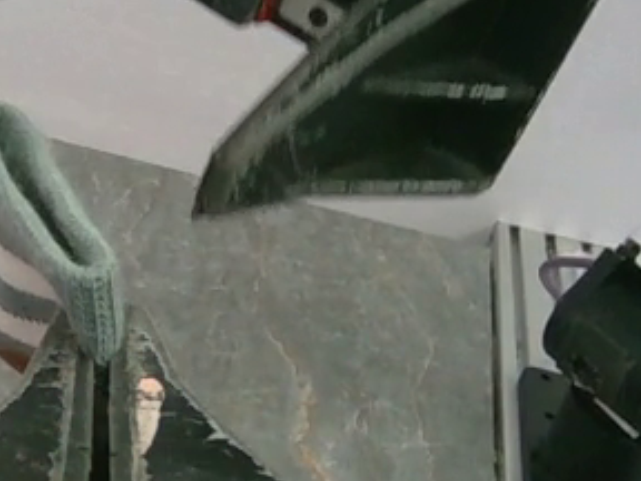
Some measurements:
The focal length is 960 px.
What's the distance to point (x=279, y=388) from the camera position in cm?
62.6
What's the distance to point (x=270, y=439) from the camera position in cm?
58.5
What's the distance to point (x=21, y=85) from the camera position in cm?
85.2
